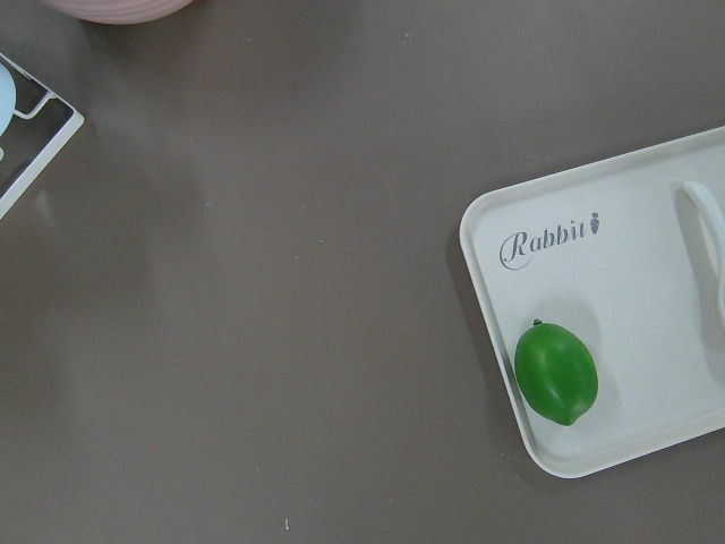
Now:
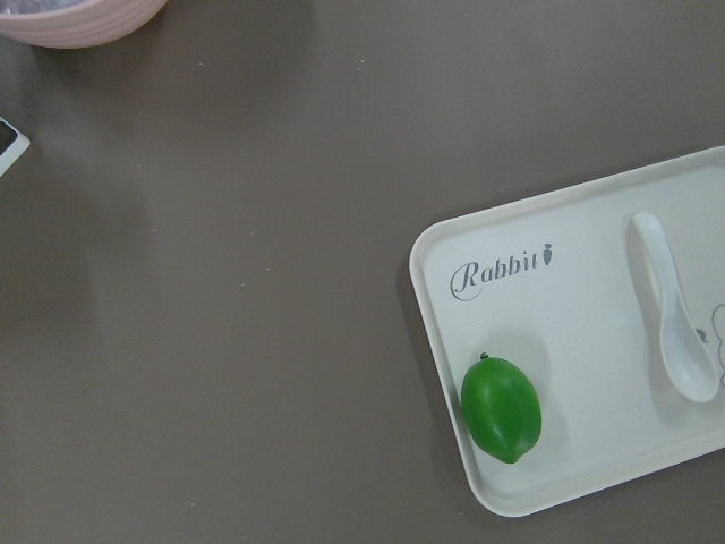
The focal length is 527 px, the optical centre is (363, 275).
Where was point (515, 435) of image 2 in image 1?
[573, 397]
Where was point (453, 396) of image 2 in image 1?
[506, 362]
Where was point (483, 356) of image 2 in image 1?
[536, 322]
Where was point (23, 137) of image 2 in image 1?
[77, 114]
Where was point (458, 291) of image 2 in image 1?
[507, 261]
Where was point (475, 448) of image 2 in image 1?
[529, 412]
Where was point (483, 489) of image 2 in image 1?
[538, 452]
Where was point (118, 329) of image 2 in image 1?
[176, 301]
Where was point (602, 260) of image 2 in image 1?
[649, 227]
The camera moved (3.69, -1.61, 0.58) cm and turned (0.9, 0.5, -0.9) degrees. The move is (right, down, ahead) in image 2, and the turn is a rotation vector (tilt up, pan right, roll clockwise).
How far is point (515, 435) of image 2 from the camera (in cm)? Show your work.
Match in image 1: (573, 397)
Lens distortion: small
Corrected for the turn = (573, 397) rotated by (-0.9, -0.5, 0.9) degrees = (566, 409)
Shift in x = 566 − 515 = 51 px
Pixels from centre = 566 − 363 = 203 px
Depth = (focal length × move right − pixels from centre × move ahead) ÷ shift = (527 × 3.69 − 203 × 0.58) ÷ 51 = (1944.63 − 117.74) ÷ 51 = 1826.89 ÷ 51 = 35.8 cm
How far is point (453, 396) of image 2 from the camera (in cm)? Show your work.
Match in image 1: (506, 362)
Lens distortion: small
Corrected for the turn = (506, 362) rotated by (-0.9, -0.5, 0.9) degrees = (500, 373)
Shift in x = 500 − 453 = 47 px
Pixels from centre = 500 − 363 = 137 px
Depth = (focal length × move right − pixels from centre × move ahead) ÷ shift = (527 × 3.69 − 137 × 0.58) ÷ 47 = (1944.63 − 79.46) ÷ 47 = 1865.17 ÷ 47 = 39.7 cm
